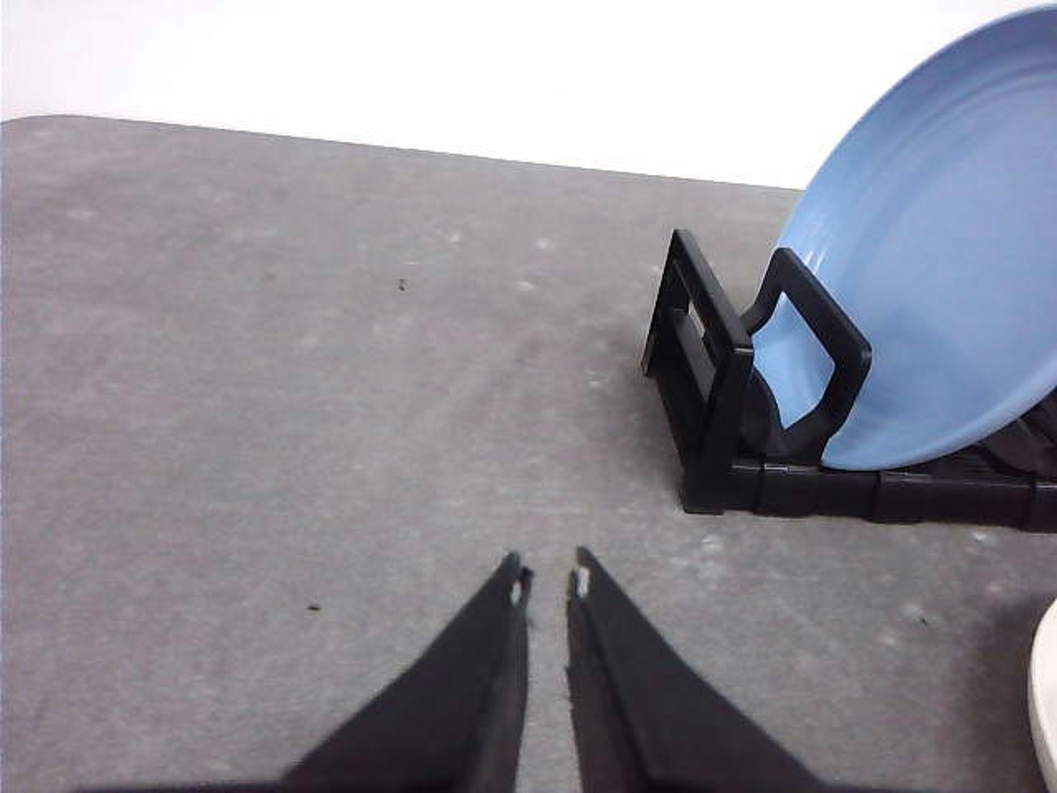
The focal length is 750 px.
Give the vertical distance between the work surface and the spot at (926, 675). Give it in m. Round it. 0.00
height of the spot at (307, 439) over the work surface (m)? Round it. 0.00
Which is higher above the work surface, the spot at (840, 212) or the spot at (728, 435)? spot at (840, 212)
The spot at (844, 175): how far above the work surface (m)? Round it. 0.10
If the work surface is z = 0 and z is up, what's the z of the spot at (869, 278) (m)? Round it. 0.07
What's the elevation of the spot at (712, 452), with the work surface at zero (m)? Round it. 0.03
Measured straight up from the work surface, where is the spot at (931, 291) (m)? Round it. 0.08
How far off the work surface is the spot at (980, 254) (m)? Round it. 0.11
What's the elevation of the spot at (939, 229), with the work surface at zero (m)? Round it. 0.10
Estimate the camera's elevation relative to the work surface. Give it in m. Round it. 0.21
